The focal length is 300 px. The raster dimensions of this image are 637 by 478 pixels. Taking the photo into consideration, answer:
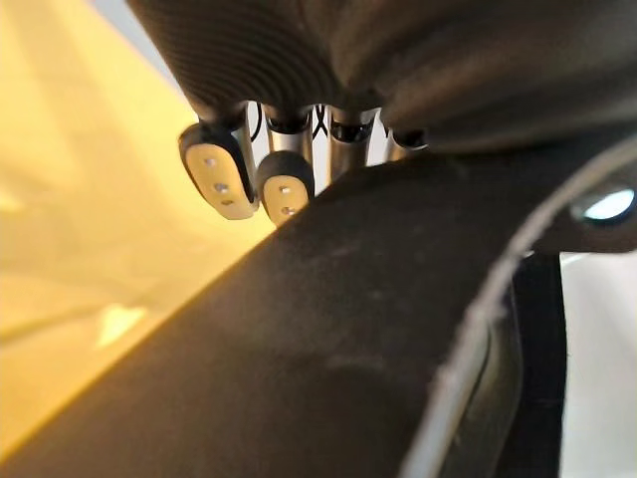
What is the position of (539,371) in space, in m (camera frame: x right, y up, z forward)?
(0.095, -0.055, 0.133)

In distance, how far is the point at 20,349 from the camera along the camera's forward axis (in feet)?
0.469

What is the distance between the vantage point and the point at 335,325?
0.182 ft

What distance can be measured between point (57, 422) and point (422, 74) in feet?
0.321

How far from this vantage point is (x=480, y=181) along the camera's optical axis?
0.064 m

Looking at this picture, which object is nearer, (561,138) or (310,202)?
(561,138)

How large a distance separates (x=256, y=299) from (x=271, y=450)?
29mm

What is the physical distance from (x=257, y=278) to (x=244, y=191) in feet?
0.162

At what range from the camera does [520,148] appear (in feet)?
0.188

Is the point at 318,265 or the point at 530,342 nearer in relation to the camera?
the point at 318,265

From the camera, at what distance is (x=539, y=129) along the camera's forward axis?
52mm

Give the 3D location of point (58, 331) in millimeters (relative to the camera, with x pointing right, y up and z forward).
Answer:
(-140, -44, 157)

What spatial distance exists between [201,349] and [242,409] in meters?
0.017

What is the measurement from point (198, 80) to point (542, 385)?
0.577 feet

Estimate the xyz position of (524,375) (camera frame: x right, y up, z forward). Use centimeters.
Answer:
(8.8, -5.7, 13.4)

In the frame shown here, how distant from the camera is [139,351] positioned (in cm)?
6.6

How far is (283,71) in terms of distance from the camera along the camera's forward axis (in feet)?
0.213

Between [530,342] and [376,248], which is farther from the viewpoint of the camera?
[530,342]

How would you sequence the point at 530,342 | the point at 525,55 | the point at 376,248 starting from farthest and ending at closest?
1. the point at 530,342
2. the point at 376,248
3. the point at 525,55

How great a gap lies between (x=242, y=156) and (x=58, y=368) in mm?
148

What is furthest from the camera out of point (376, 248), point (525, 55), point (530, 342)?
point (530, 342)

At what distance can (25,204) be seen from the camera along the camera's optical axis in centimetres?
16.9

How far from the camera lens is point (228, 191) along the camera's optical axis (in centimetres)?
10.7
